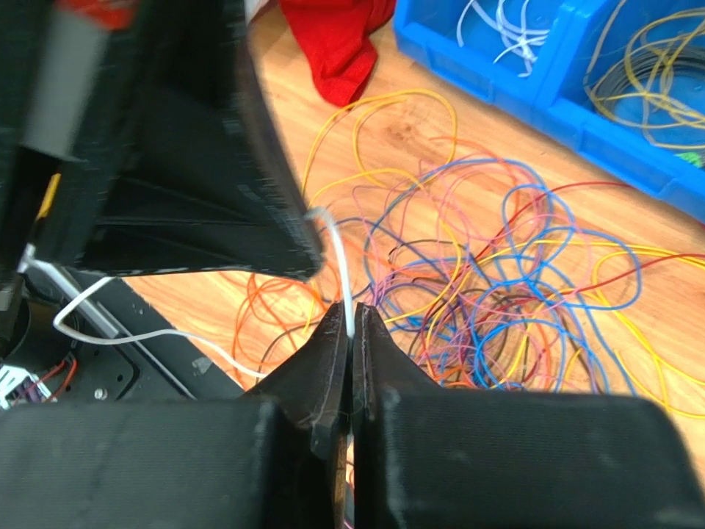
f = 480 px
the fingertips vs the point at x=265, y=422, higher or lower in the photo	Higher
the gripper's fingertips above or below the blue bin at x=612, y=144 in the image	Below
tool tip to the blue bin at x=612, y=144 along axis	20 cm
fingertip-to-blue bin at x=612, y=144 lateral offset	Right by 19 cm
